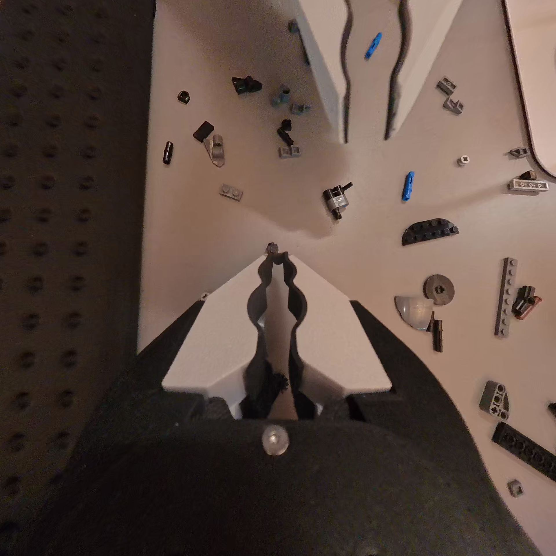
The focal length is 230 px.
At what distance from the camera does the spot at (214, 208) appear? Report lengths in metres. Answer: Around 0.177 metres.
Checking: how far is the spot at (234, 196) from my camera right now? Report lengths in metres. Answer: Around 0.176 metres.
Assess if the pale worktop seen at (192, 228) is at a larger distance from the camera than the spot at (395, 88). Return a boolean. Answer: True
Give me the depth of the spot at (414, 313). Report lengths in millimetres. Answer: Around 173 millimetres.
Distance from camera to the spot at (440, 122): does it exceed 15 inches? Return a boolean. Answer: False
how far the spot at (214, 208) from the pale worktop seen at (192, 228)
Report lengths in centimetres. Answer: Around 2.2 centimetres.
